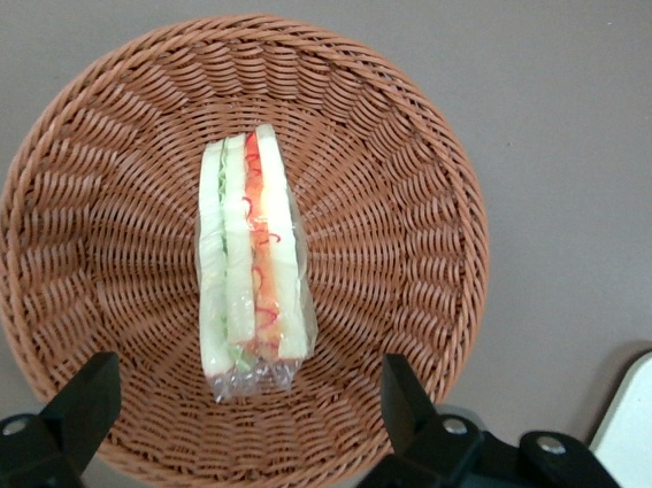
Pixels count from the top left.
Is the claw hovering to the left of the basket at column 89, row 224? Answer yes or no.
No

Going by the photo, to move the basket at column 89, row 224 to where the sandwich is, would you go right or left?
Right

